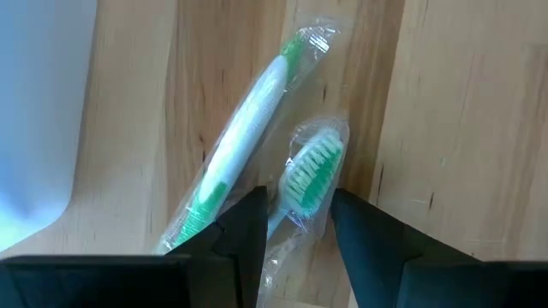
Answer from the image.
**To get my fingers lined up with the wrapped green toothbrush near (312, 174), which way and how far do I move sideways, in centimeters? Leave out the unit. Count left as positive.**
-0.3

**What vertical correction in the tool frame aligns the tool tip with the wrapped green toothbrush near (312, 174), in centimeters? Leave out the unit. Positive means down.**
-1.5

